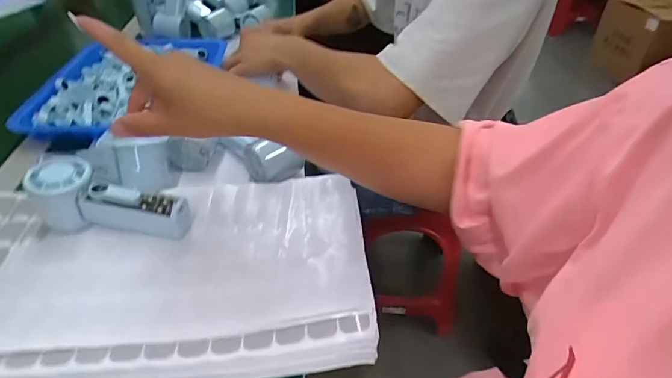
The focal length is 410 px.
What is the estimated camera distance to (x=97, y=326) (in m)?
0.340

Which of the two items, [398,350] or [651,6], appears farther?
[651,6]

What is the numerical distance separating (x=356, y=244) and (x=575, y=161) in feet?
0.658

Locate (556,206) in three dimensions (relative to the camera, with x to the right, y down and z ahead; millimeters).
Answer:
(145, 11, 270)

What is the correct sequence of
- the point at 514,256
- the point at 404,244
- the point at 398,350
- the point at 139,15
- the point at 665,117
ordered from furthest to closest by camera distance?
the point at 404,244 > the point at 398,350 > the point at 139,15 > the point at 514,256 > the point at 665,117

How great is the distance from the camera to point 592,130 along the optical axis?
0.812 ft

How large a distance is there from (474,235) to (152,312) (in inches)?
11.44

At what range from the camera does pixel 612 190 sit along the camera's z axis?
0.759ft

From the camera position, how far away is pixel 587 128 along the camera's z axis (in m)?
0.252

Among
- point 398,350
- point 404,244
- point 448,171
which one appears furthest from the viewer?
point 404,244

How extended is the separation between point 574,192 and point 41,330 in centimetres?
41.4

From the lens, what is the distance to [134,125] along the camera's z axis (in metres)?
0.327

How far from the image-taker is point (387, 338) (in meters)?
0.997

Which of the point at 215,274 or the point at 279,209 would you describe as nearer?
the point at 215,274

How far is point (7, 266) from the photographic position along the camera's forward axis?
0.388 m

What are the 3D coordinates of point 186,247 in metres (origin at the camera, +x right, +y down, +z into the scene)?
(-0.151, 0.059, 0.416)

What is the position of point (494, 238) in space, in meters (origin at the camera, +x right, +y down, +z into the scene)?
(0.140, 0.043, 0.363)

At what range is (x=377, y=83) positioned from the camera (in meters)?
0.465

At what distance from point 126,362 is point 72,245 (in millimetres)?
148

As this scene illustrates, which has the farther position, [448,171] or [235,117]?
[448,171]

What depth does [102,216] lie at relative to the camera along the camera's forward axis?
410 mm

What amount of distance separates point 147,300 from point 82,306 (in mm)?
53

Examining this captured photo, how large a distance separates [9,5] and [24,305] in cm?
121.3
